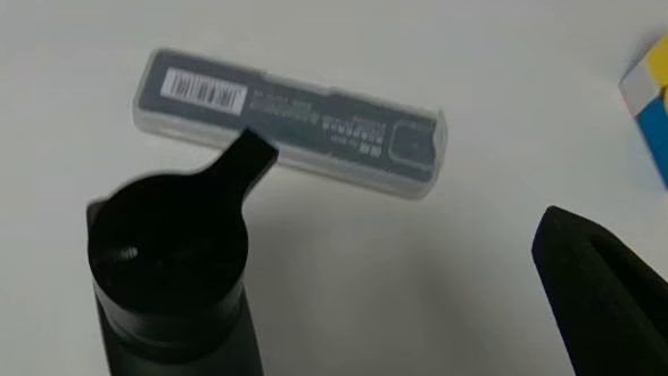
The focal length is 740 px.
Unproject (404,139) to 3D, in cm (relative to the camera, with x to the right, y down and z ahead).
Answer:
(2.7, -1.9, 31.3)

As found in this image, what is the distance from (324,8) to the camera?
36.1cm

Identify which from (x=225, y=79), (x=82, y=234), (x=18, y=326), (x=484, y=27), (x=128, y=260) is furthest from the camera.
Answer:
(x=484, y=27)

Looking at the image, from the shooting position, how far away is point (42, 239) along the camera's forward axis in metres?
0.274

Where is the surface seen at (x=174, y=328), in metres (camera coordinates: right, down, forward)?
(-0.031, 0.027, 0.139)

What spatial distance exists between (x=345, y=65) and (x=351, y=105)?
0.123ft

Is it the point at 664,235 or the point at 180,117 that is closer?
the point at 180,117

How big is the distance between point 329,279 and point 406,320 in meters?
0.033

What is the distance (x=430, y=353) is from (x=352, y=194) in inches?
2.85

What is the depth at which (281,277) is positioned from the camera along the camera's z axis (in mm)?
289

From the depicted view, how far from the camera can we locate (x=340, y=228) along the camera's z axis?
30.5 cm

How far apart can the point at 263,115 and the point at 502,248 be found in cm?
11.1

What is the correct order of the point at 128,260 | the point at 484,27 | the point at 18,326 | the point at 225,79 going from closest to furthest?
the point at 128,260, the point at 18,326, the point at 225,79, the point at 484,27

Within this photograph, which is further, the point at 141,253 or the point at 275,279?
the point at 275,279

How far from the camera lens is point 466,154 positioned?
0.336 metres

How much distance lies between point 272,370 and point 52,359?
81mm

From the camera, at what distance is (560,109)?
35.7cm

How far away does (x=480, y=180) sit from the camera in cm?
33.0

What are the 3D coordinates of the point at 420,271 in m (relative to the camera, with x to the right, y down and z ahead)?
(0.033, 0.034, 0.303)

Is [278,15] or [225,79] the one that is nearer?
[225,79]

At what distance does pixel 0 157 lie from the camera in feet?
0.944

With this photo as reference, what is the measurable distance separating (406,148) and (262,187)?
0.060 m

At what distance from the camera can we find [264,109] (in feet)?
1.009
